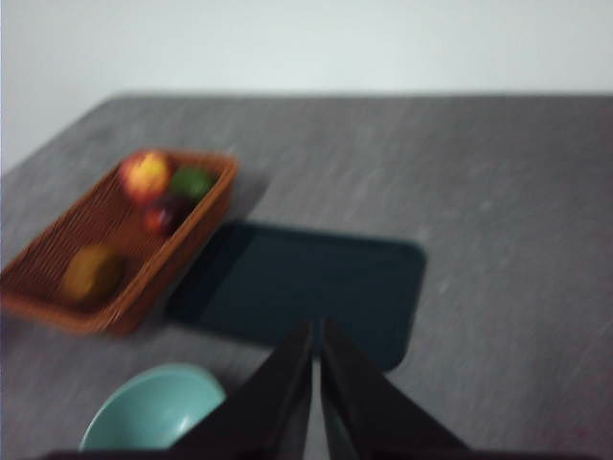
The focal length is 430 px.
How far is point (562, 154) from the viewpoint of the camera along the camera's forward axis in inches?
21.71

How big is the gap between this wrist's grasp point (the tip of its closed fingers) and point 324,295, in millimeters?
341

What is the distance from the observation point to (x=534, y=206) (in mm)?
499

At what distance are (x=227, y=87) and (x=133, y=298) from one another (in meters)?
0.550

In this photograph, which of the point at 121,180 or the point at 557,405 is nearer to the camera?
the point at 557,405

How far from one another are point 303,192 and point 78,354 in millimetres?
330

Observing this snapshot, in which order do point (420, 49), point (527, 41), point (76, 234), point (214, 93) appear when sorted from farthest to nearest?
point (214, 93)
point (420, 49)
point (527, 41)
point (76, 234)

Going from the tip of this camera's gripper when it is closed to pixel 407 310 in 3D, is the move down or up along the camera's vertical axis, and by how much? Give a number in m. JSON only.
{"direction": "down", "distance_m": 0.052}

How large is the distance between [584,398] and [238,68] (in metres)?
0.740

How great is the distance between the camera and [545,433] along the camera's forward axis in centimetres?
33.3

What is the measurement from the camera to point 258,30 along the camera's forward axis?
2.465ft

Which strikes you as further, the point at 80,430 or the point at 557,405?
the point at 80,430

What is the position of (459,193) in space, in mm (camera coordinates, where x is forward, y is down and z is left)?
(537, -44, -180)

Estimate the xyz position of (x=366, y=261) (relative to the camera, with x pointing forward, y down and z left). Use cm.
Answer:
(48.4, 3.6, -5.9)

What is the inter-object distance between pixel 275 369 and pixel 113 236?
0.569m

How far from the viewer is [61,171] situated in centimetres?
76.8

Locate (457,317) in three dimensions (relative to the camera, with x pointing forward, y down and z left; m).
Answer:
(0.417, 0.086, -0.138)

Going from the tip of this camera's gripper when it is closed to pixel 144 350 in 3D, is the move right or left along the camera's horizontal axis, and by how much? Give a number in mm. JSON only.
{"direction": "left", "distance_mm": 181}

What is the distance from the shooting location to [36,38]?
0.949 meters

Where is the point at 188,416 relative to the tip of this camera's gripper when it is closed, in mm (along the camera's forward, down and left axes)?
(266, 139, 114)

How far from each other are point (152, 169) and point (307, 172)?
21.3 cm

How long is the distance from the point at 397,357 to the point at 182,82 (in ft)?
2.422

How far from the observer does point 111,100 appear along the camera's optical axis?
3.149ft

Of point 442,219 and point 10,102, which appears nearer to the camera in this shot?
point 442,219

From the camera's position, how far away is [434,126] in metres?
0.651

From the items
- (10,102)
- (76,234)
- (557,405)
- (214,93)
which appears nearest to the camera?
(557,405)

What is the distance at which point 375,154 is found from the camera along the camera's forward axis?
628mm
